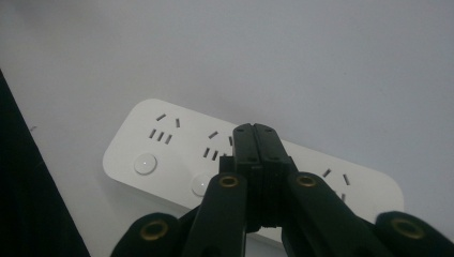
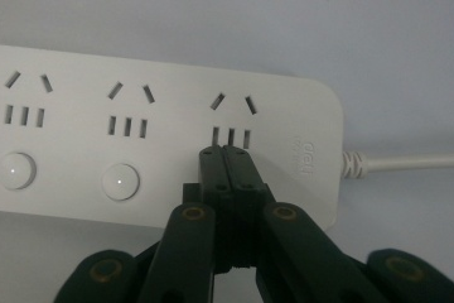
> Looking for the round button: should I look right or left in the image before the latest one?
Left.
